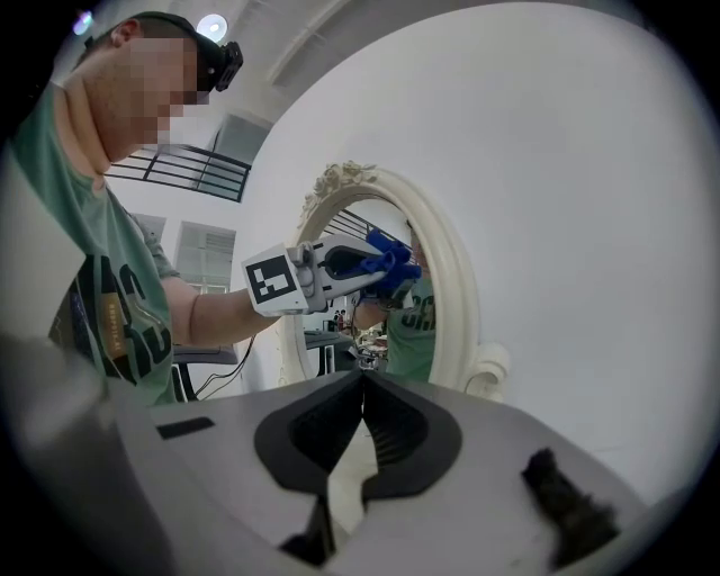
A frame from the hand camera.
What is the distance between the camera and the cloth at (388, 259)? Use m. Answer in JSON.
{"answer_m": 0.248}
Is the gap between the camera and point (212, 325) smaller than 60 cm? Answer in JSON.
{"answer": true}
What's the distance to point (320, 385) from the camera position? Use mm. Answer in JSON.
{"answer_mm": 81}
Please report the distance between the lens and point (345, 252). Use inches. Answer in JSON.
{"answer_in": 10.0}
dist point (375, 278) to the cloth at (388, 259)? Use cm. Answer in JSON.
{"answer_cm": 3.5}
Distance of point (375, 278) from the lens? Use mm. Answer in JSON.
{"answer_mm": 250}
